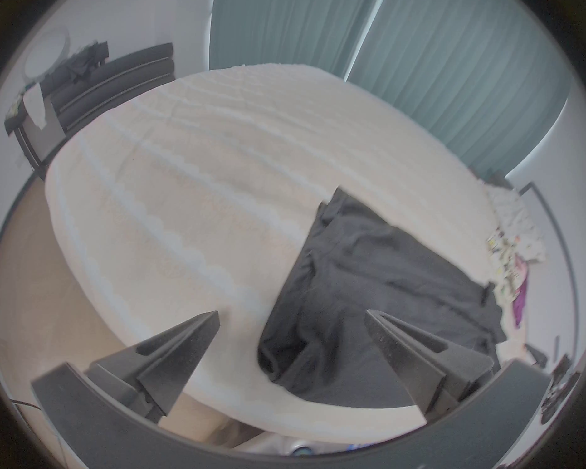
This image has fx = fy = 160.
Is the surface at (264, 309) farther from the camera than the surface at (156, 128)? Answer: no
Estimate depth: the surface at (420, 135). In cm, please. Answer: 60.7 centimeters
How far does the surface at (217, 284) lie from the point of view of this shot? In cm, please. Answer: 12.7 centimeters
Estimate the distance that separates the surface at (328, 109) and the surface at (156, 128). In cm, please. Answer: 40.6 centimeters
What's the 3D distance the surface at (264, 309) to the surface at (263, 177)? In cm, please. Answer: 15.0 centimeters
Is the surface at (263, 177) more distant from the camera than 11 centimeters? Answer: yes
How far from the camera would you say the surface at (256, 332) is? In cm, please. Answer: 11.7 centimeters
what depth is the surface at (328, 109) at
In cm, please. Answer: 36.9 centimeters
